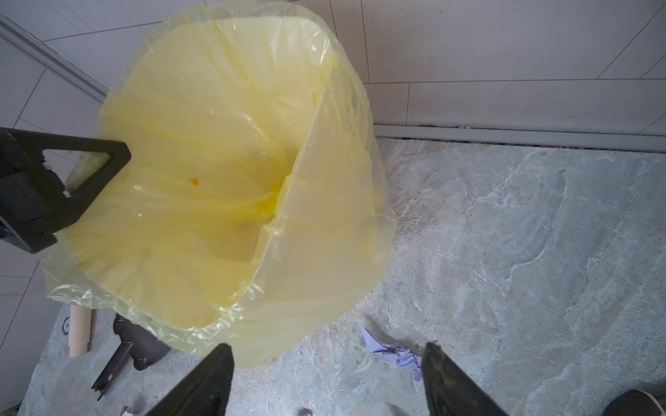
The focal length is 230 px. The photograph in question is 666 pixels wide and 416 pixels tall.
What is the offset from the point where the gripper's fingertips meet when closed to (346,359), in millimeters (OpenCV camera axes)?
(40, 138, 255)

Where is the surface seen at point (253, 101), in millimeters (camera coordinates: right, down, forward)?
(-80, -136, 275)

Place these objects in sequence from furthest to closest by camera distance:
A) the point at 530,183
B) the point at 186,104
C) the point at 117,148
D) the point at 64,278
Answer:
1. the point at 530,183
2. the point at 186,104
3. the point at 117,148
4. the point at 64,278

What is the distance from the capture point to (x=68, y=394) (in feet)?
1.60

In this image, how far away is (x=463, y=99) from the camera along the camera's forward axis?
0.35 m

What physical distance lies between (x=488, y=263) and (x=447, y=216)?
0.263 ft

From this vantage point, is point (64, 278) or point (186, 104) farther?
point (186, 104)

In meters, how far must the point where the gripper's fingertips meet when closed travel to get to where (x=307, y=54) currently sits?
0.22

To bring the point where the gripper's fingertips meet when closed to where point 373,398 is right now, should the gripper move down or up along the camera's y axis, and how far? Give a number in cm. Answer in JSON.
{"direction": "down", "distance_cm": 17.7}

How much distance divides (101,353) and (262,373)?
38.1cm

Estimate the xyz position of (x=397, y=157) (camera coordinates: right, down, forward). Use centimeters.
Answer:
(13.2, -10.8, 40.2)

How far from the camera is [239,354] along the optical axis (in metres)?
0.18

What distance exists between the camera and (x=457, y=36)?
27.7 cm

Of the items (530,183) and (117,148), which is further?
(530,183)

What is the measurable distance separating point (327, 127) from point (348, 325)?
29.3 cm

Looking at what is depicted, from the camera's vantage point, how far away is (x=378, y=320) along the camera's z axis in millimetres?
350

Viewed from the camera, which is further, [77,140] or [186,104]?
[186,104]

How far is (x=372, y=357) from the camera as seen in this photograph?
341 mm

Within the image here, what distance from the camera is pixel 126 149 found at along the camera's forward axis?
24.0 centimetres

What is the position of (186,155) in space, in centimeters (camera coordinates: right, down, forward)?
(-16.8, -8.2, 29.2)

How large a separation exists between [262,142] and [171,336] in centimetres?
23.5

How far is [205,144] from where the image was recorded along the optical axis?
0.30 meters

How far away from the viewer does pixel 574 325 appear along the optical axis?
0.28 m

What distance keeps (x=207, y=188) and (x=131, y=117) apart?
4.06 inches

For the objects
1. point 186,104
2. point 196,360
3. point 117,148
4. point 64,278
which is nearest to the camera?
point 64,278

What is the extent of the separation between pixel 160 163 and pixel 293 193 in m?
0.22

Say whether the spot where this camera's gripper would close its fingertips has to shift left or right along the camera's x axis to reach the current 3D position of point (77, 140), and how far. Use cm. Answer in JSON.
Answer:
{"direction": "left", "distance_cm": 21.5}
